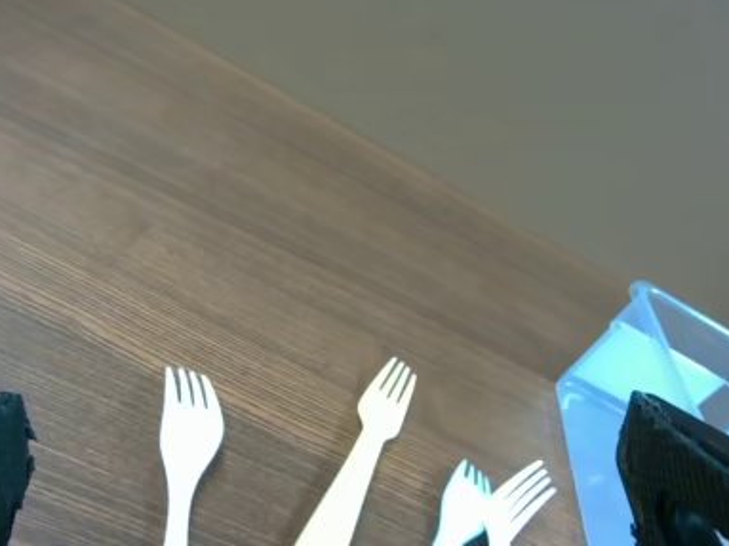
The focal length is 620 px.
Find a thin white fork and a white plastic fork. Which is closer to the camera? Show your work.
Thin white fork: at (467, 491), depth ≈ 31.9 cm
White plastic fork: at (193, 419), depth ≈ 27.1 cm
Depths: 27.1 < 31.9
Closer: white plastic fork
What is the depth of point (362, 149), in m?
0.607
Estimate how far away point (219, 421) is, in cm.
27.6
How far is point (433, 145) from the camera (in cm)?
62.2
